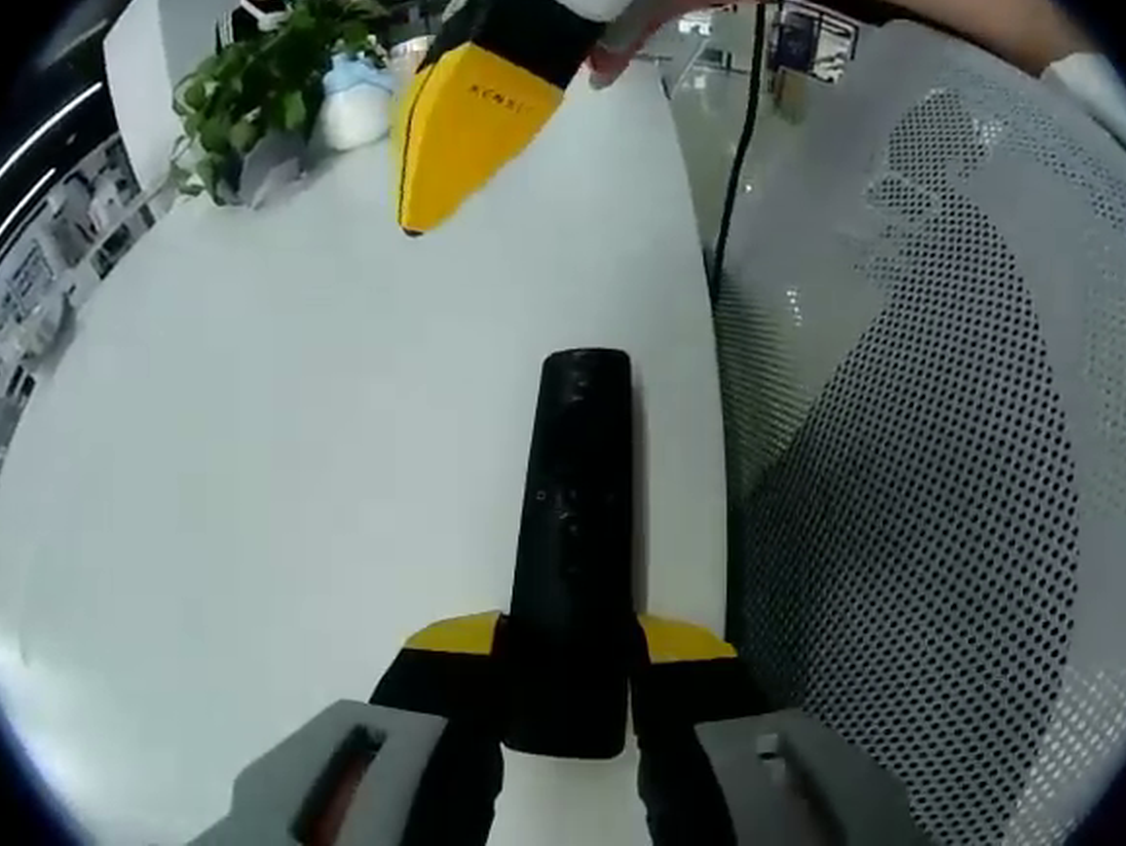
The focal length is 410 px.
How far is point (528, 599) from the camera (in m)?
0.107
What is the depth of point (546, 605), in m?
0.104
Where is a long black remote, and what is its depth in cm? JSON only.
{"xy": [571, 626], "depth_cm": 10.0}
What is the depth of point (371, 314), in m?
0.219
